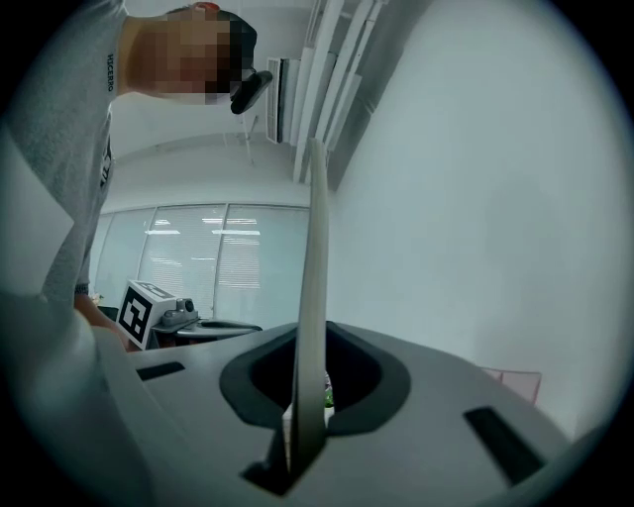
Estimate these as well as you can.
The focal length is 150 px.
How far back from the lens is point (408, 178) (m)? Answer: 0.73
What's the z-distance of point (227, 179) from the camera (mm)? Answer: 1753
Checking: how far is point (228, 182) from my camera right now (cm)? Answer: 174
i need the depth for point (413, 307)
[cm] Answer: 65
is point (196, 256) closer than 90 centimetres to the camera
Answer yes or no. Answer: no
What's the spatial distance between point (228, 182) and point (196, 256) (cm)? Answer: 106
